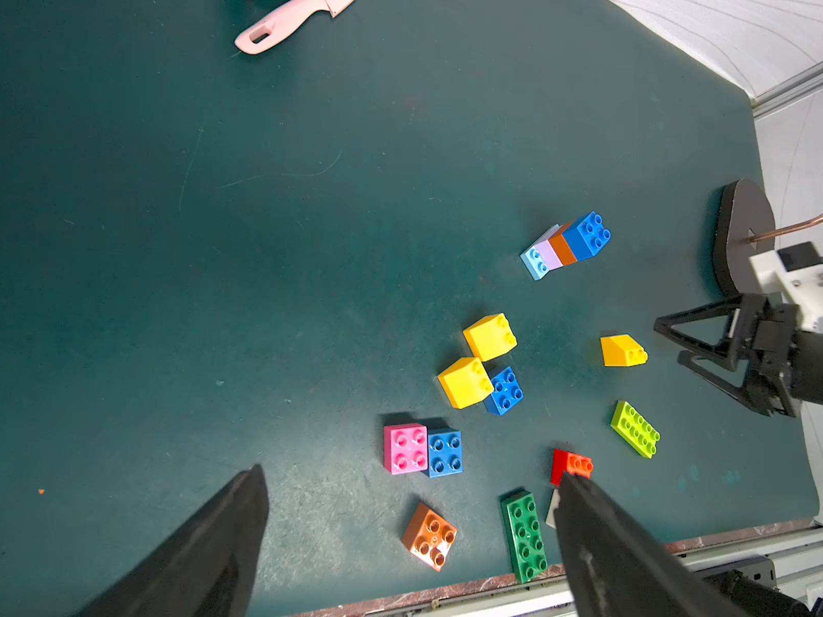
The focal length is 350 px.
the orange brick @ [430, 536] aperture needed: 3.7 cm
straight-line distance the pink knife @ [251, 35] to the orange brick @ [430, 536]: 40.5 cm
